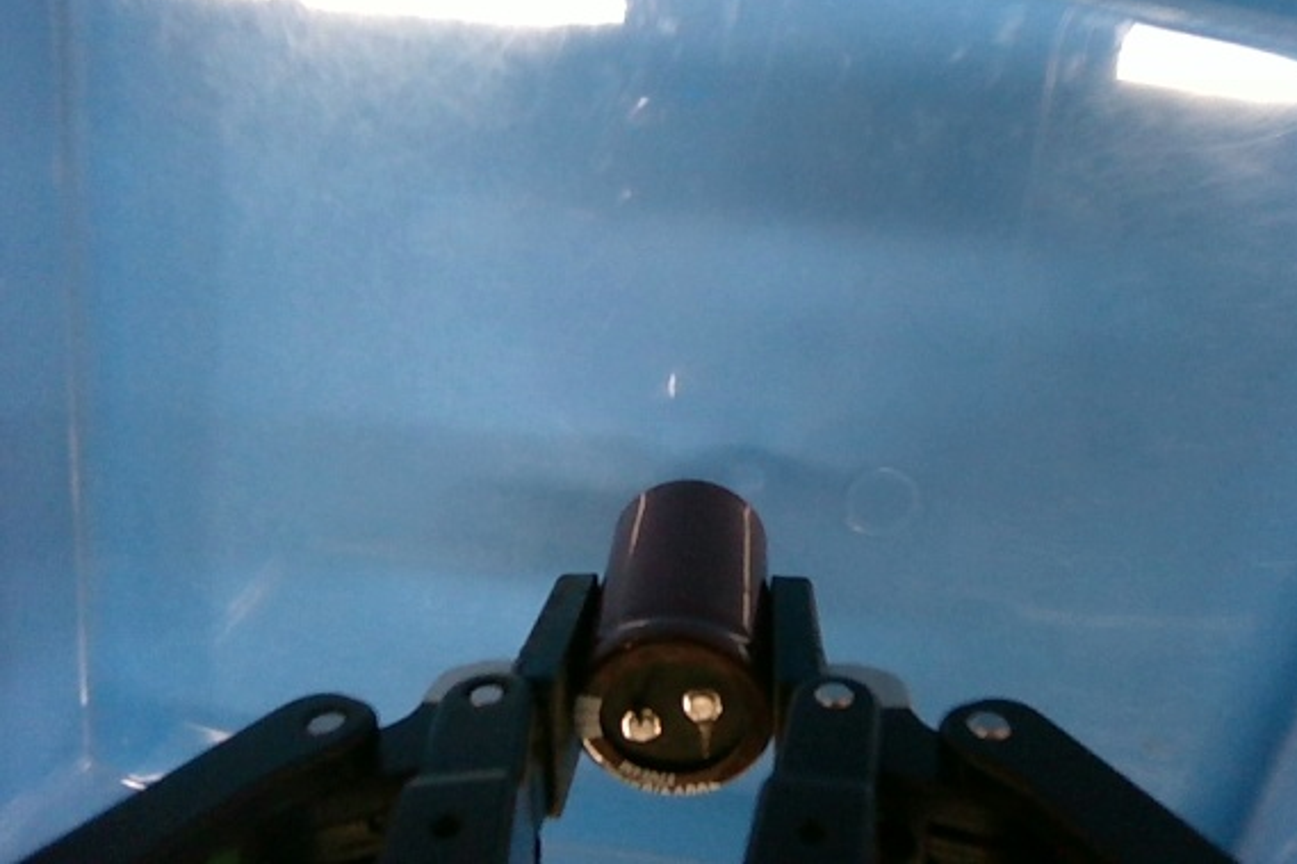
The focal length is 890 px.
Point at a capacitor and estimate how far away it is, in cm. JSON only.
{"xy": [675, 694], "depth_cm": 13.2}
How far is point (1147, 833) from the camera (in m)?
0.09
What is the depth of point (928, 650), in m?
0.20
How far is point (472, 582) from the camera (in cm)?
19.8
